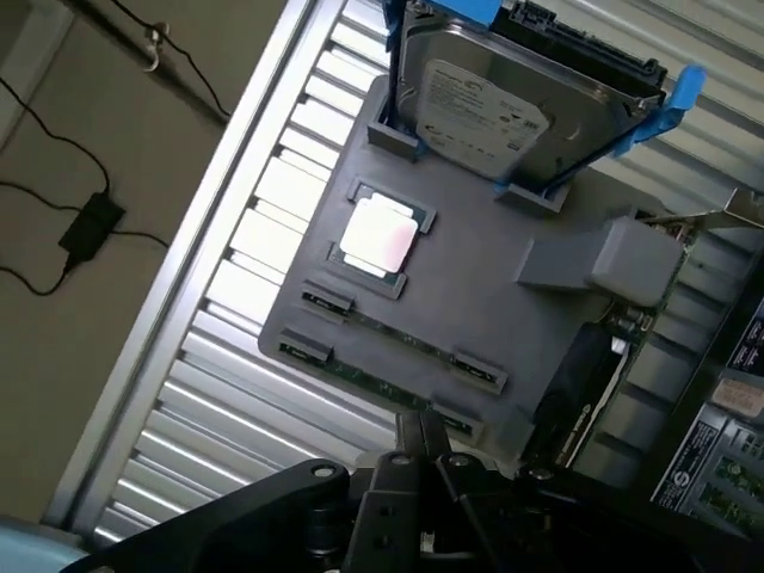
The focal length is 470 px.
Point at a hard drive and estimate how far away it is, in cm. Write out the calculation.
Position in the image: (521, 100)
Edges: (401, 39), (615, 140)
Size in pixels = sqrt((615 - 401)^2 + (140 - 39)^2) = 237 px
Physical size ≈ 9.8 cm
Depth = focal length * physical size / size in pixels = 470 * 9.8 / 237 = 19.4 cm
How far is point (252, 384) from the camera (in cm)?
33.4
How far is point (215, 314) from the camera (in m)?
0.332
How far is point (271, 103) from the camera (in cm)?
32.5
